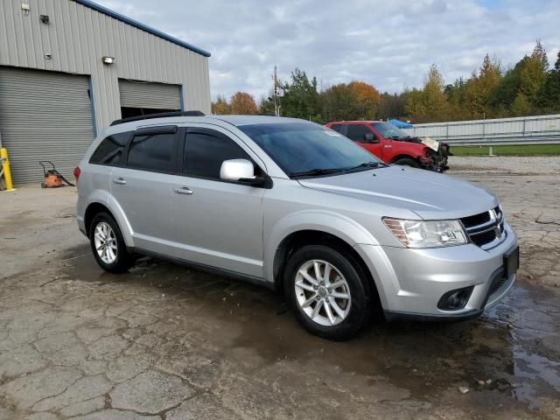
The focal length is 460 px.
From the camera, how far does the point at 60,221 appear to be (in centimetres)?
900

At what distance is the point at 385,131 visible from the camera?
41.9 feet

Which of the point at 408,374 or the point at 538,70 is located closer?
the point at 408,374

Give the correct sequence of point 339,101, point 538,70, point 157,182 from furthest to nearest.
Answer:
point 339,101 → point 538,70 → point 157,182

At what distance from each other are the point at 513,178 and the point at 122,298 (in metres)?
11.7

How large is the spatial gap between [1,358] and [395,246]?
9.88ft

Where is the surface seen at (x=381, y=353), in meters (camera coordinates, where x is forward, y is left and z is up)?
(3.39, -0.74, -1.05)

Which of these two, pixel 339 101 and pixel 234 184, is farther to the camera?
pixel 339 101

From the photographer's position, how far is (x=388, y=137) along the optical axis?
1251 cm

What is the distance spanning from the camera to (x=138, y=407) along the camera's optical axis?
2793 millimetres

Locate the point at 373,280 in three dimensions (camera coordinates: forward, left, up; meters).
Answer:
(3.30, -0.67, -0.51)

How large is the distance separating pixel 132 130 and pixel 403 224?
3408 mm

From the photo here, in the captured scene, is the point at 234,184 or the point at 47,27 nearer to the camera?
the point at 234,184

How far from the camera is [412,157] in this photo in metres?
12.0

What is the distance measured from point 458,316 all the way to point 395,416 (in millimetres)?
841

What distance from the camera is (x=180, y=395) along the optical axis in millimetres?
2910

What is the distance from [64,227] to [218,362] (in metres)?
6.20

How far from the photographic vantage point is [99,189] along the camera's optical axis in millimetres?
5352

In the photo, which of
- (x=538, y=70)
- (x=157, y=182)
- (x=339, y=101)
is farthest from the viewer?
(x=339, y=101)

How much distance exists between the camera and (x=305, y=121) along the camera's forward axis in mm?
5102

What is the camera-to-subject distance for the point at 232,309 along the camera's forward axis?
431 centimetres

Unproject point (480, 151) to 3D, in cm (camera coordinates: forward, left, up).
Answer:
(2591, -1130, 328)

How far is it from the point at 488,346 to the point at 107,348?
2.90m
